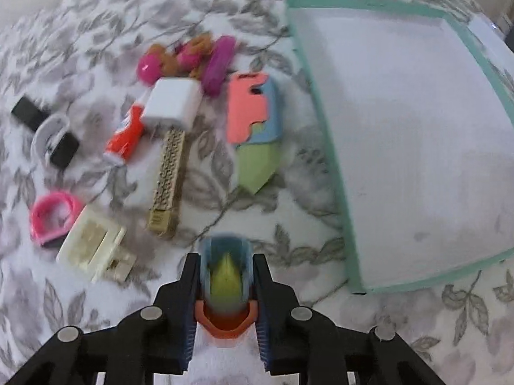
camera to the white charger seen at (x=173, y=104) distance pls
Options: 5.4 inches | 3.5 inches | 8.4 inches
8.4 inches
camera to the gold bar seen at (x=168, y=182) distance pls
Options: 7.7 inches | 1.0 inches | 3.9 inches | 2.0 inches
7.7 inches
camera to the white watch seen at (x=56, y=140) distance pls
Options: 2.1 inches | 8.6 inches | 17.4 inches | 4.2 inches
8.6 inches
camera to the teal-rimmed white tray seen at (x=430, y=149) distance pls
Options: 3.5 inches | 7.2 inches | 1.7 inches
7.2 inches
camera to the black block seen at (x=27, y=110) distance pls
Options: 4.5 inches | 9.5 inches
9.5 inches
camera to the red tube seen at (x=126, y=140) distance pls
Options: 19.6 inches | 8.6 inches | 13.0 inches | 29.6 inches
8.6 inches
